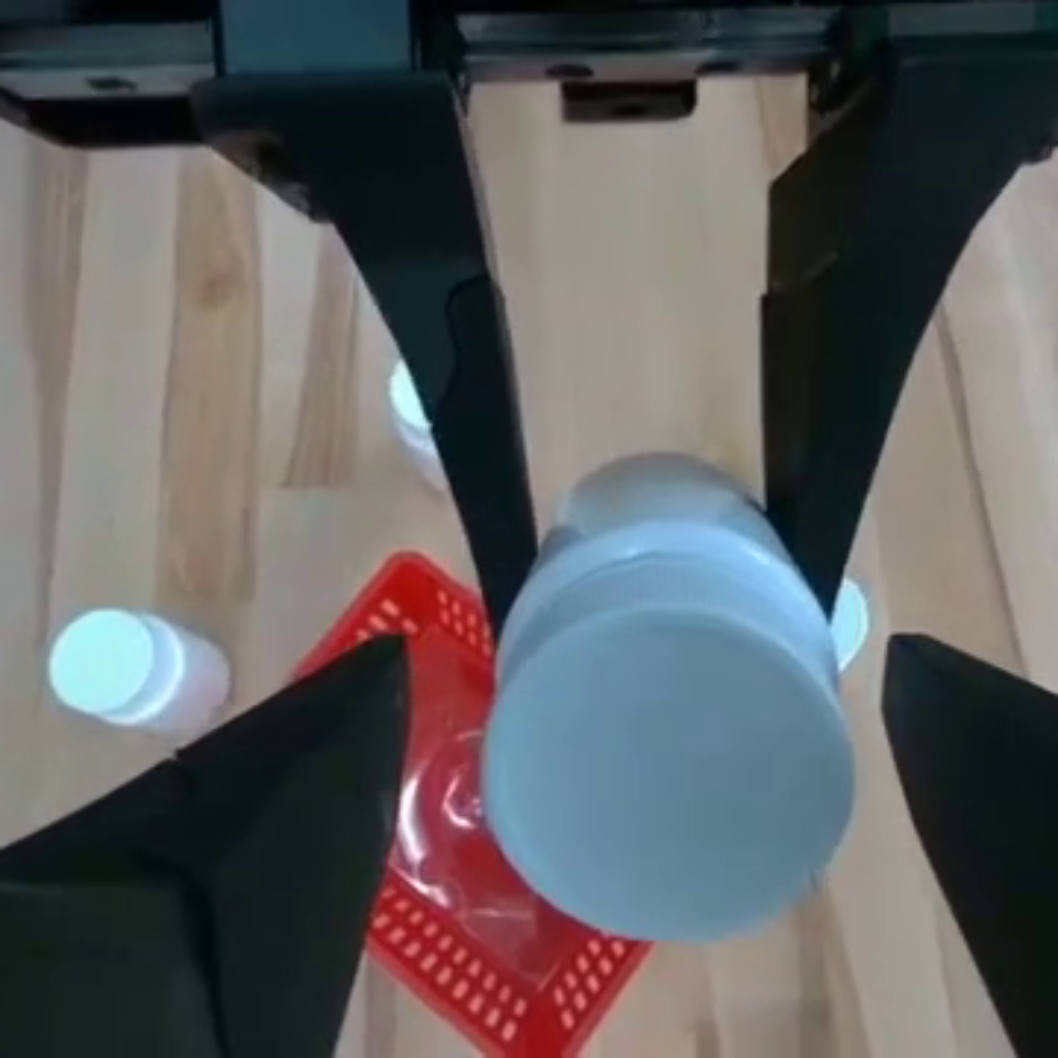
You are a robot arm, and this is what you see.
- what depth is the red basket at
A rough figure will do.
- About 14 in
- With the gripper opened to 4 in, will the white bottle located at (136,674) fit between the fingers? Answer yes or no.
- Yes
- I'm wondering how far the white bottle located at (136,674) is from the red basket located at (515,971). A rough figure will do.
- About 7 in
